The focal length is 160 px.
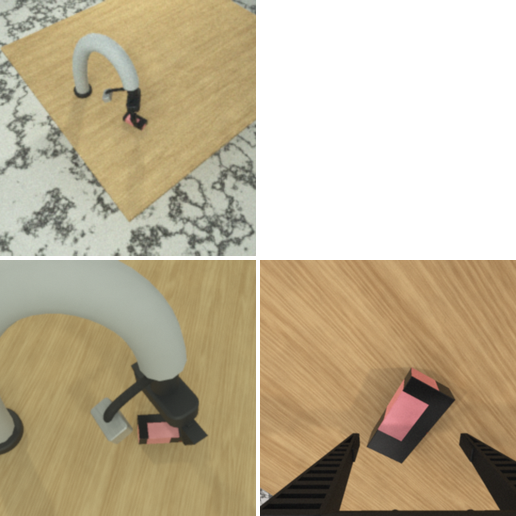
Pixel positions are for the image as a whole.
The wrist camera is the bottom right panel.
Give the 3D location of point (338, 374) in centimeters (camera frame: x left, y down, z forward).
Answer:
(5.8, -1.5, 18.6)

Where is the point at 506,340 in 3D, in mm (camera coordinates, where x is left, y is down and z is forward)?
(-113, -46, 147)

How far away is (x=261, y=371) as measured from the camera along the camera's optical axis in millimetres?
197

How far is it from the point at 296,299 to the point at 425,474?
0.273m

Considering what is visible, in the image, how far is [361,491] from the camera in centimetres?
27.2

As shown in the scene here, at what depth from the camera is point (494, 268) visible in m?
0.127

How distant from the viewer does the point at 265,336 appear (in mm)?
178

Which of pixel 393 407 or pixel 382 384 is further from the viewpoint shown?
pixel 382 384

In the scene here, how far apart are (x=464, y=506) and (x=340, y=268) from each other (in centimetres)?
36.2

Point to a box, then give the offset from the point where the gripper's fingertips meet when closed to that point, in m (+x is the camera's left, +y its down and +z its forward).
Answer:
[410, 415], offset (-0.001, -0.023, 0.003)

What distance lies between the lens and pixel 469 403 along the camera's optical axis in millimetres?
179

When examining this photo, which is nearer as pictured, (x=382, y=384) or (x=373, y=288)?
(x=373, y=288)

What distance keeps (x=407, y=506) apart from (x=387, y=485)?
0.062 meters

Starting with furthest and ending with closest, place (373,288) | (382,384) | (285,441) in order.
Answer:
(285,441), (382,384), (373,288)

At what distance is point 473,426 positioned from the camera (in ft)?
0.626

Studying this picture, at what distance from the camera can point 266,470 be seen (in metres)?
0.280

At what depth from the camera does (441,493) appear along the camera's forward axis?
0.815ft

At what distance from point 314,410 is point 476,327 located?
0.211 m
